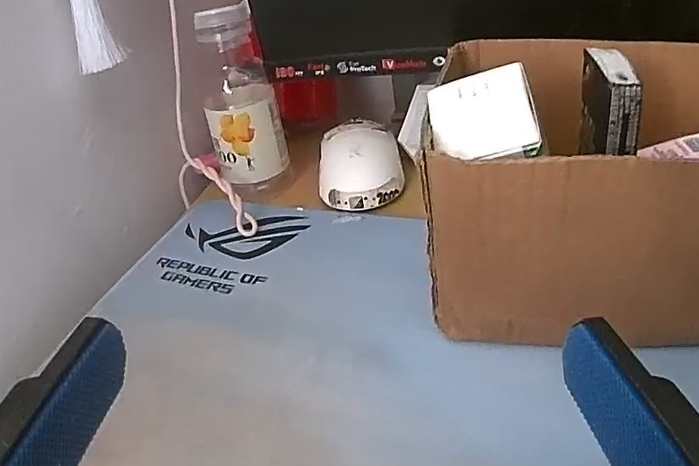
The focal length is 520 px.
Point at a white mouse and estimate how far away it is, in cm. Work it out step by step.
Pixel: (359, 154)
Edge pixels: (319, 165), (401, 165)
Apparent size = 401 - 319 = 82 px
True size ≈ 6.0 cm
Depth = focal length · true size / apparent size = 520 · 6.0 / 82 = 38.0 cm
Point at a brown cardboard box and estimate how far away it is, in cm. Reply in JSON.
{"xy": [669, 250], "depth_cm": 17.8}
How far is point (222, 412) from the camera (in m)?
0.23
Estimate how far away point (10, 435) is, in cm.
6.2
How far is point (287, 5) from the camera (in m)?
0.33
